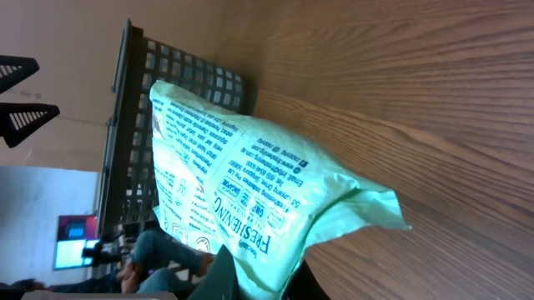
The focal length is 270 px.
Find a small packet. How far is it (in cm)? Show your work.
Position in the image: (260, 196)
Endpoints: (226, 246), (295, 133)
Size in the image = sqrt((295 - 226)^2 + (246 - 133)^2) = 132 px
Real size ≈ 4.0 cm
Depth = focal length * real size / size in the image = 270 * 4.0 / 132 = 8.2 cm
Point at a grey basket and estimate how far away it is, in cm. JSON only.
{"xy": [151, 62], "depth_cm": 46.7}
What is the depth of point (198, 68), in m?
0.52
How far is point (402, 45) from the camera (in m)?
0.33
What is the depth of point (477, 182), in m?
0.24
